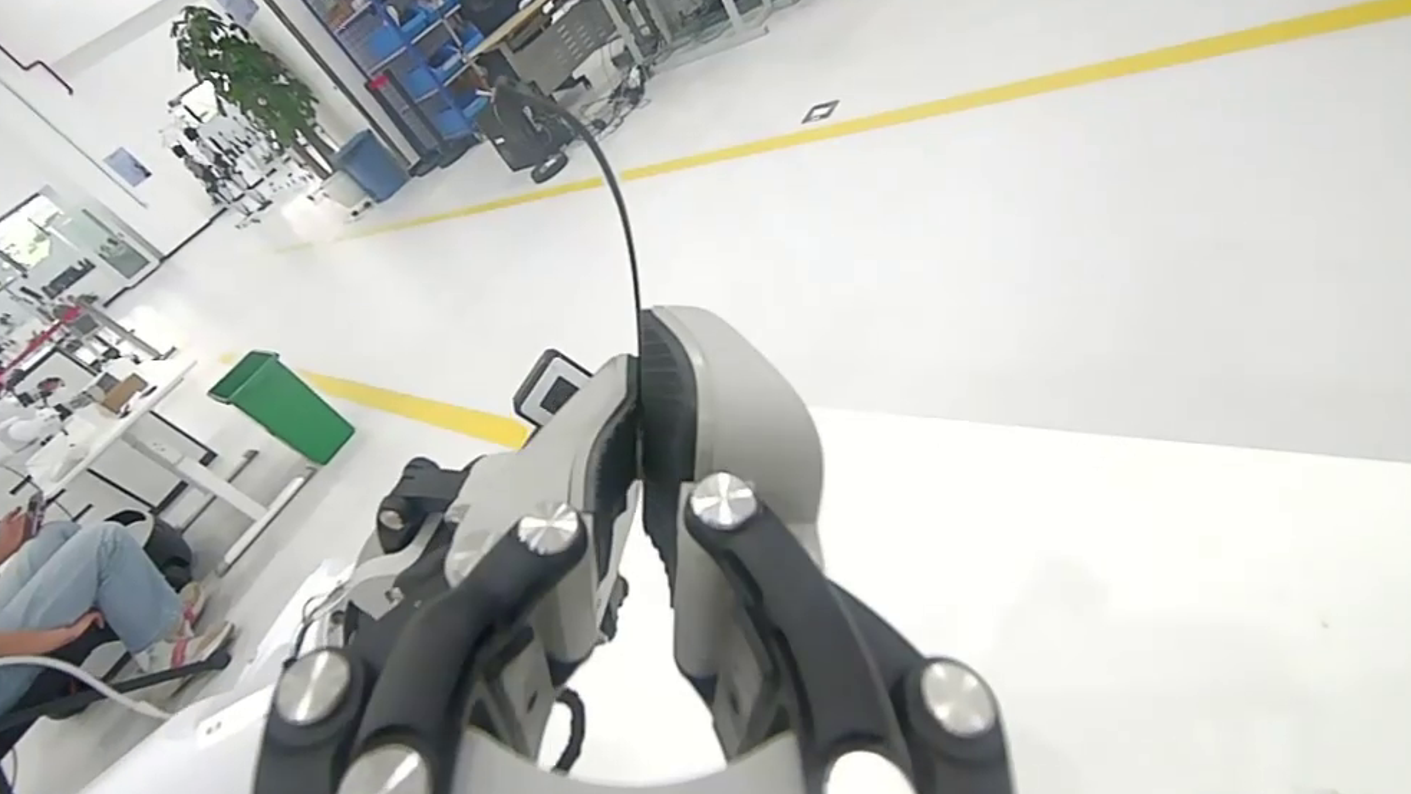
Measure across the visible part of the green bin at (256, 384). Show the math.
Actual size ~ 52.4 cm
Edge pixels: (231, 368), (345, 442)
Size in the image = sqrt((345 - 231)**2 + (442 - 368)**2) = 136 px
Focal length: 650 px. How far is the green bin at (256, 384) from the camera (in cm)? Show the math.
Depth = focal length * actual size / size in the image = 650 * 52.4 / 136 = 250.4 cm
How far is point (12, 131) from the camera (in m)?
5.85
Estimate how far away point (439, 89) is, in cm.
521.6
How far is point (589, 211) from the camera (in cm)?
309.8
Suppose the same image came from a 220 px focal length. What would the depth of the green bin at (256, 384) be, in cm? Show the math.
Depth = focal length * actual size / size in the image = 220 * 52.4 / 136 = 84.8 cm
